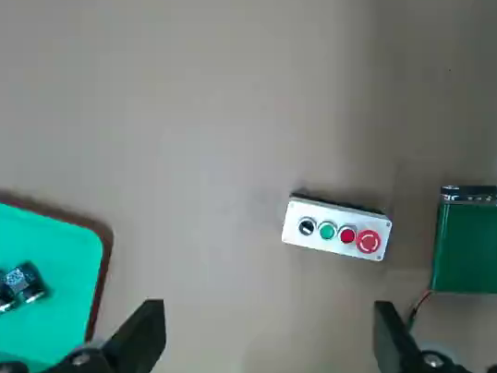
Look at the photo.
Query: Suppose a check flags an error unless the red button seen at (368, 240) sits right of the gripper from the camera's view. Would the check pass?
Result: Yes
Query: If the gripper sweeps from the far left of the camera view to the far right, does it pass the green button seen at (327, 231) before or after passing its current position?
Result: After
Query: Which side of centre would the red button seen at (368, 240) appear on in a copy of this photo wrongly mirrored left-to-right once, left or right?
Result: Left
